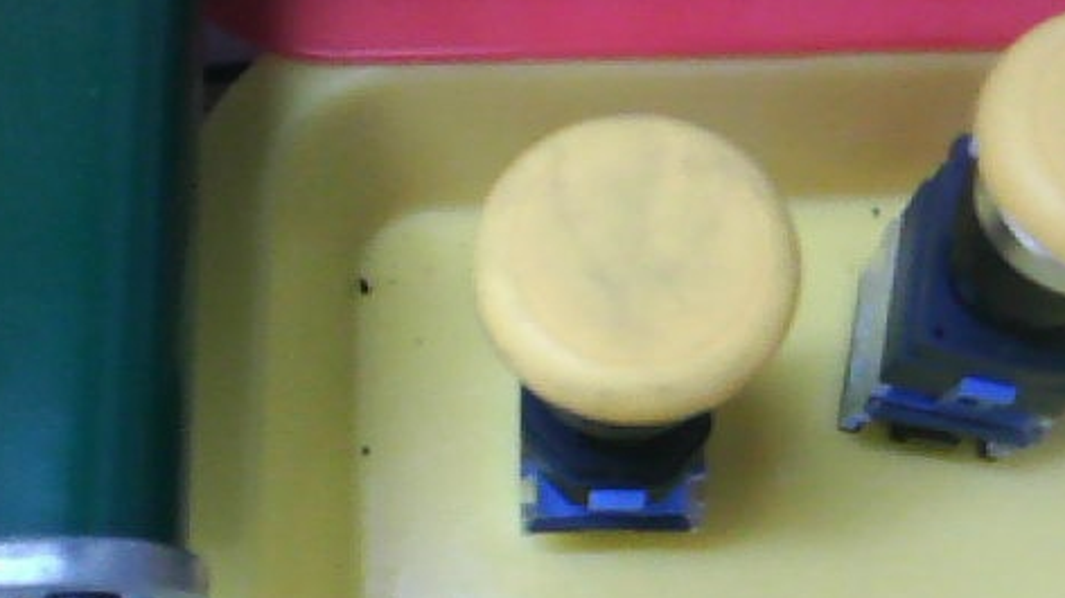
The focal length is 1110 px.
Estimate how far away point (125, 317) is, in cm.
13.3
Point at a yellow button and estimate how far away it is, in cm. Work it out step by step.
Pixel: (635, 247)
Endpoints: (477, 269), (797, 269)
Size in pixels = 797 - 477 = 320 px
Actual size ≈ 3.6 cm
Depth = focal length * actual size / size in pixels = 1110 * 3.6 / 320 = 12.5 cm
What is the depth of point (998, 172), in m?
0.133
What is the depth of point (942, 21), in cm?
19.2
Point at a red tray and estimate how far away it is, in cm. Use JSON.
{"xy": [323, 1], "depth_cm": 18.8}
